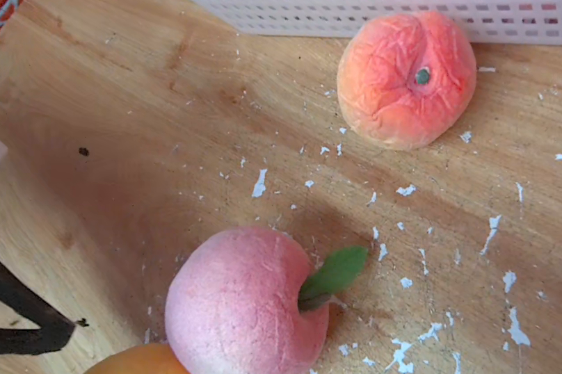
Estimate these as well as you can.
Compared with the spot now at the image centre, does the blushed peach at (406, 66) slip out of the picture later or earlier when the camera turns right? later
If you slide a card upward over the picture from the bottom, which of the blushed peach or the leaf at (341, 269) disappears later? the blushed peach
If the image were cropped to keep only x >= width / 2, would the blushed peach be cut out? no
